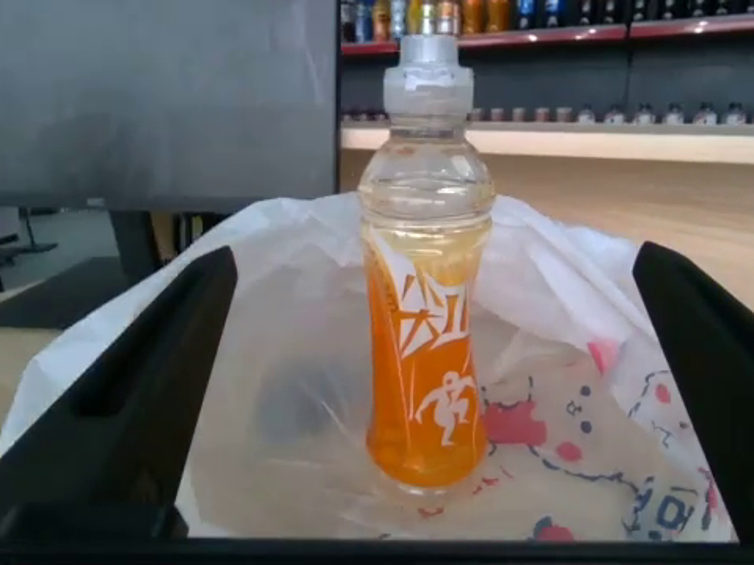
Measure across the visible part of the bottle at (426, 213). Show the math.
True size ≈ 21.4 cm
Edges: (426, 36), (426, 492)
Apparent size = 492 − 36 = 456 px
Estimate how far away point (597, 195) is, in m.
0.490
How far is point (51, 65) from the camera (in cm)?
51.8
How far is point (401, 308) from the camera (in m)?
0.229
